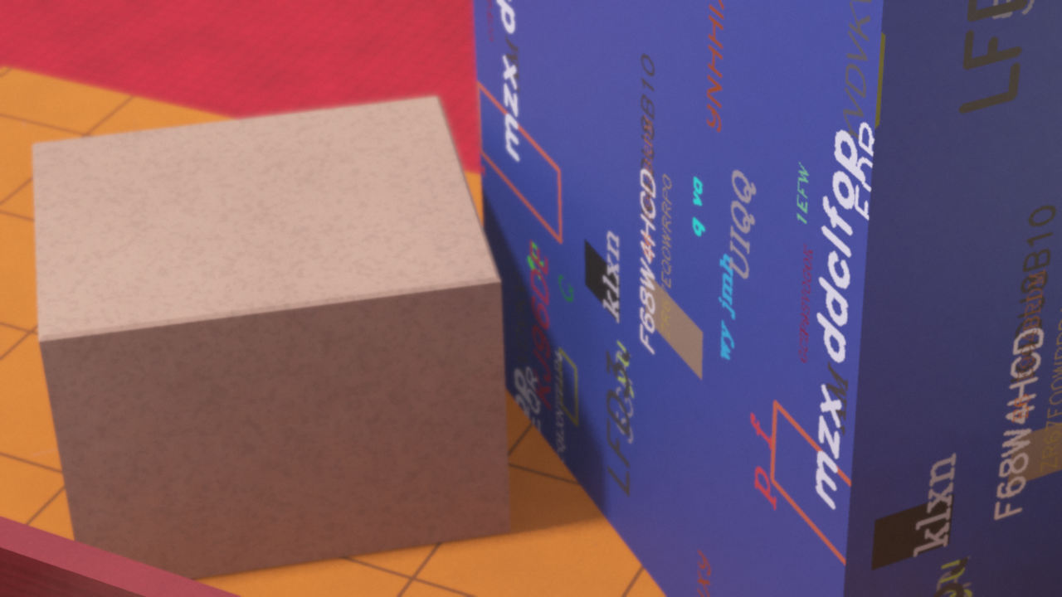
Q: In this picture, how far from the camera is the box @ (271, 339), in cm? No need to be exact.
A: 47
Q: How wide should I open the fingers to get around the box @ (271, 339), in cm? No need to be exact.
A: 9
